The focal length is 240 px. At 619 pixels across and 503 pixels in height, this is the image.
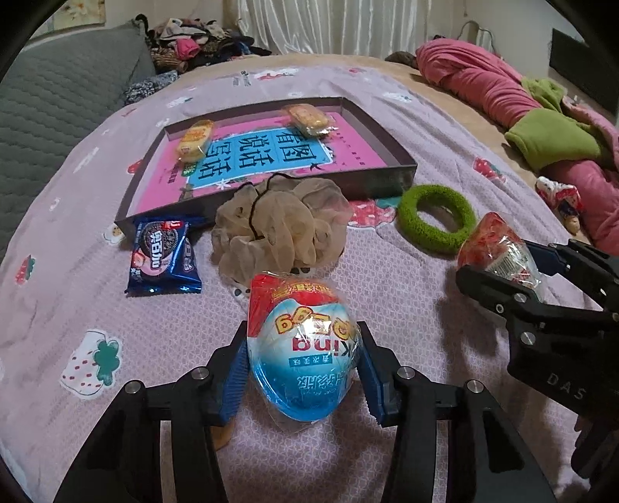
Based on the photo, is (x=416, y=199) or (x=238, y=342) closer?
(x=238, y=342)

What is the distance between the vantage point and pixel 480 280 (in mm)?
108

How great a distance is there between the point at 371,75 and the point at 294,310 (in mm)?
786

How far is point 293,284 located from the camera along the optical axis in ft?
0.366

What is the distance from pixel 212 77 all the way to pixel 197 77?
0.168 m

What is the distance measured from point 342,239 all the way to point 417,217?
0.234ft

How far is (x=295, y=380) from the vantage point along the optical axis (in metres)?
0.084

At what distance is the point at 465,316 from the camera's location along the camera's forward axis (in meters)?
0.135

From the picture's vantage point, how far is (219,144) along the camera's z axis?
29.0 centimetres

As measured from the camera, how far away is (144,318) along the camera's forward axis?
14.6 centimetres

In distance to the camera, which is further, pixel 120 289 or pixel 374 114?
pixel 374 114

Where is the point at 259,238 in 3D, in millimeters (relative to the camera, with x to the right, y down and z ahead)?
(-30, -17, 150)

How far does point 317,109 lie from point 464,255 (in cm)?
27.7

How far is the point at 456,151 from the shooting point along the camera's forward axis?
0.924 ft

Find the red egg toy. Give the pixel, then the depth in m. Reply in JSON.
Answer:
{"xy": [497, 248], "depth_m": 0.110}

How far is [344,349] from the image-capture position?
94 mm

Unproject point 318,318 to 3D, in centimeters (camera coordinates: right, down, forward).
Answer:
(0.5, 2.2, 9.6)

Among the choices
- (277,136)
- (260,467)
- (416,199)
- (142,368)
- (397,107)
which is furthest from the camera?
(397,107)

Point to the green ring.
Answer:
(437,219)

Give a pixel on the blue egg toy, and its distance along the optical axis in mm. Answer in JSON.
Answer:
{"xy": [304, 348], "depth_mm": 88}
